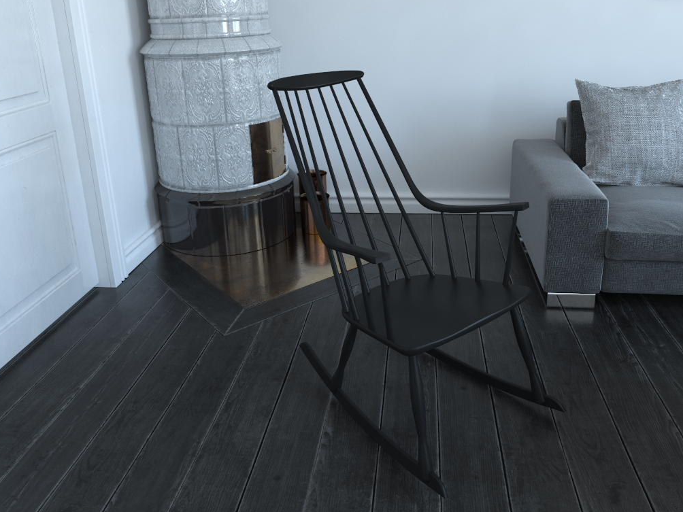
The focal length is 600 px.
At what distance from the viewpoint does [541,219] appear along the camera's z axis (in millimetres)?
2467

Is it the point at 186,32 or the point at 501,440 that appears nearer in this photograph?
the point at 501,440

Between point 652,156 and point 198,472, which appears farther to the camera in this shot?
point 652,156

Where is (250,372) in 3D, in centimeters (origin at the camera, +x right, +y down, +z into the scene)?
(-32, 41, 217)

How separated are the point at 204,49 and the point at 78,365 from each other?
146cm

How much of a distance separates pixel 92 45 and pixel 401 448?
2032 millimetres

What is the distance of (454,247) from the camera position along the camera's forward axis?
3103mm

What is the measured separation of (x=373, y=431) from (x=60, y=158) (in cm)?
168

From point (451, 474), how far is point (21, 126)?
191cm

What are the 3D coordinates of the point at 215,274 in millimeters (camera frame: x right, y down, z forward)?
(-604, 86, 2910)

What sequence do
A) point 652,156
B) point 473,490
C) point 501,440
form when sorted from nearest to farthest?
point 473,490, point 501,440, point 652,156

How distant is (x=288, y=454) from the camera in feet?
5.89

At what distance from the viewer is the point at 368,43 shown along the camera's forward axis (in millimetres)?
3239

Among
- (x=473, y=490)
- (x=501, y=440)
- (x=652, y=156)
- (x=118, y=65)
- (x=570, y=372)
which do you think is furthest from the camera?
(x=118, y=65)

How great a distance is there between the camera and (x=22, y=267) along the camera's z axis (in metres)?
2.27

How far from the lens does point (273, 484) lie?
5.56ft

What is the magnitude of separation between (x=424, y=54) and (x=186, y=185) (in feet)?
4.85

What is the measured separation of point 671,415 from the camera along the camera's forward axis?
6.20 feet

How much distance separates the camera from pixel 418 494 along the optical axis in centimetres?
165

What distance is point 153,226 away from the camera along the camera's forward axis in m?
3.21

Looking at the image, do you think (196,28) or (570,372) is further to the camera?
(196,28)

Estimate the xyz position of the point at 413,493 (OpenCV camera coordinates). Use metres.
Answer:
(0.19, 0.62, 1.65)

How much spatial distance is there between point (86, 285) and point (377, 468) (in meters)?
1.65
